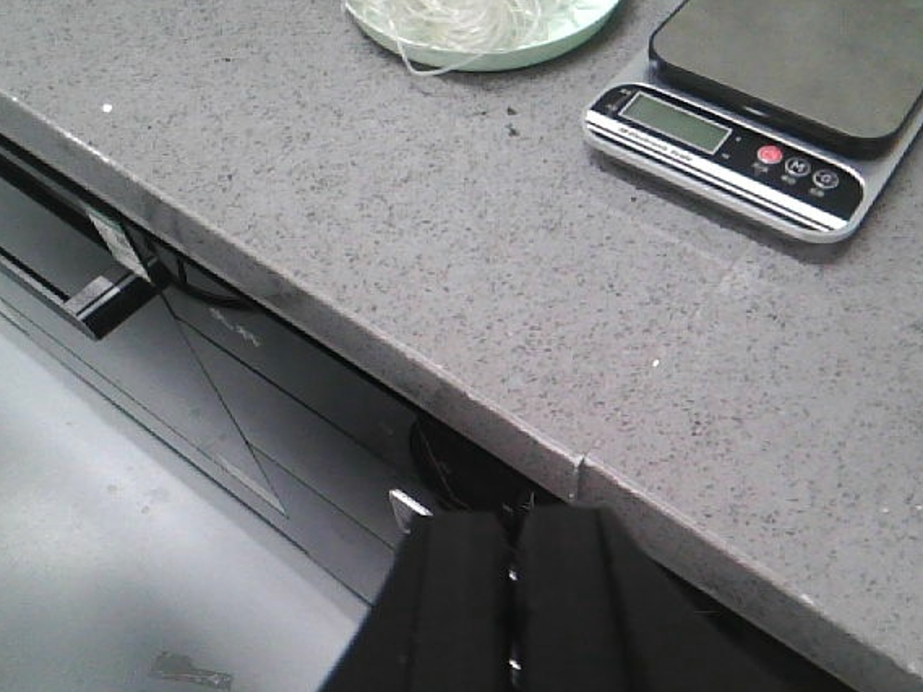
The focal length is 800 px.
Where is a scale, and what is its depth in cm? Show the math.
Pixel: (776, 101)
Endpoints: (665, 23), (911, 139)
Size in pixels = √((911 − 665)² + (139 − 23)²) = 272 px
Physical size ≈ 14.0 cm
Depth = focal length × physical size / size in pixels = 800 × 14.0 / 272 = 41.2 cm
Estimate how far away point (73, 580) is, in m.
1.228
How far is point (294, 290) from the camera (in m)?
0.389
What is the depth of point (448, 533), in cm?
10.0
